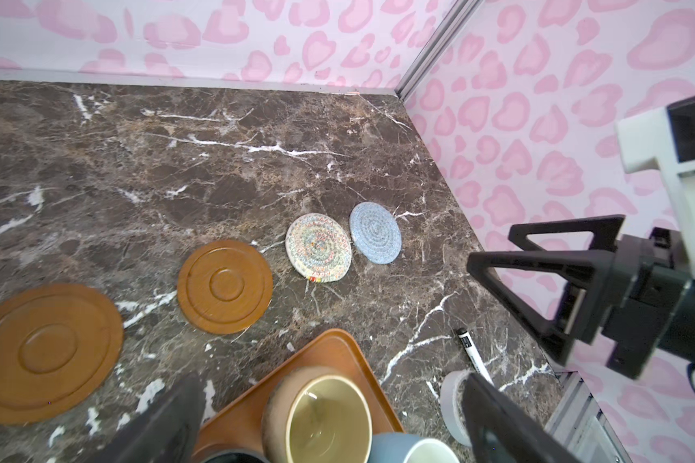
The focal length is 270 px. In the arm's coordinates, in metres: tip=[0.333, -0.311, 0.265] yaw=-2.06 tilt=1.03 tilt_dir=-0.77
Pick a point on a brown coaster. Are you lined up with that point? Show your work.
Brown coaster: pixel (39, 353)
Going straight down, the gripper lands at: (227, 392)
Offset right in the picture ≈ -0.166 m
Offset up in the picture ≈ 0.029 m
Picture right, in the arm's axes = (cos(yaw), sin(yaw)) = (cos(-2.06), sin(-2.06)) = (-0.470, -0.883)
Picture up, in the arm's axes = (-sin(yaw), cos(yaw)) = (0.883, -0.470)
Move = offset right · picture right + offset up · picture up = -0.166 · (-0.470, -0.883) + 0.029 · (0.883, -0.470) = (0.104, 0.133) m
Target = tip + move = (0.333, -0.311) + (0.104, 0.133) = (0.437, -0.178) m
Distance to move = √(0.104² + 0.133²) = 0.169 m
Lined up (within 0.02 m)? 0.169 ≥ 0.02, so no
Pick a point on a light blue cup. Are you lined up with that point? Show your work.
Light blue cup: pixel (404, 454)
Going straight down, the gripper lands at: (227, 392)
Offset right in the picture ≈ 0.152 m
Offset up in the picture ≈ -0.048 m
Picture right, in the arm's axes = (cos(yaw), sin(yaw)) = (cos(-2.06), sin(-2.06)) = (-0.470, -0.883)
Picture up, in the arm's axes = (-sin(yaw), cos(yaw)) = (0.883, -0.470)
Move = offset right · picture right + offset up · picture up = 0.152 · (-0.470, -0.883) + (-0.048) · (0.883, -0.470) = (-0.114, -0.112) m
Target = tip + move = (0.333, -0.311) + (-0.114, -0.112) = (0.219, -0.423) m
Distance to move = √((-0.114)² + (-0.112)²) = 0.160 m
Lined up (within 0.02 m)? 0.160 ≥ 0.02, so no
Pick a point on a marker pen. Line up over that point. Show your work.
Marker pen: pixel (472, 351)
Going straight down, the gripper lands at: (227, 392)
Offset right in the picture ≈ 0.374 m
Offset up in the picture ≈ 0.053 m
Picture right, in the arm's axes = (cos(yaw), sin(yaw)) = (cos(-2.06), sin(-2.06)) = (-0.470, -0.883)
Picture up, in the arm's axes = (-sin(yaw), cos(yaw)) = (0.883, -0.470)
Move = offset right · picture right + offset up · picture up = 0.374 · (-0.470, -0.883) + 0.053 · (0.883, -0.470) = (-0.129, -0.355) m
Target = tip + move = (0.333, -0.311) + (-0.129, -0.355) = (0.204, -0.666) m
Distance to move = √((-0.129)² + (-0.355)²) = 0.378 m
Already lined up (within 0.02 m)? 0.378 ≥ 0.02, so no
